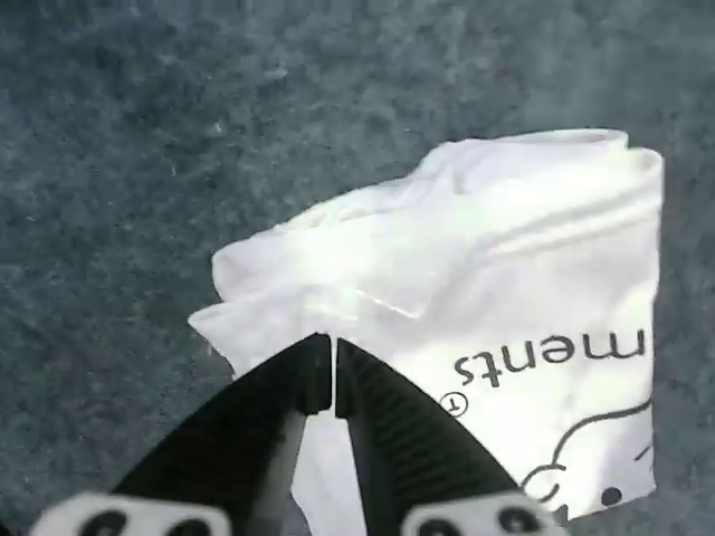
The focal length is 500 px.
<question>What's the distance between point (593, 326) and point (647, 22) in mm?</question>
<answer>107 millimetres</answer>
<question>Quick one: point (417, 430) or point (695, 98), which is farther out from the camera?</question>
<answer>point (695, 98)</answer>
<question>What's the 3D distance point (417, 430) to point (695, 98) in mm?</question>
<answer>152 millimetres</answer>
<question>how about point (60, 192), is it farther than 70 millimetres from the camera</question>
<answer>yes</answer>
<question>In this picture, how far from the camera is point (647, 22) in mm?</question>
<answer>160 millimetres</answer>
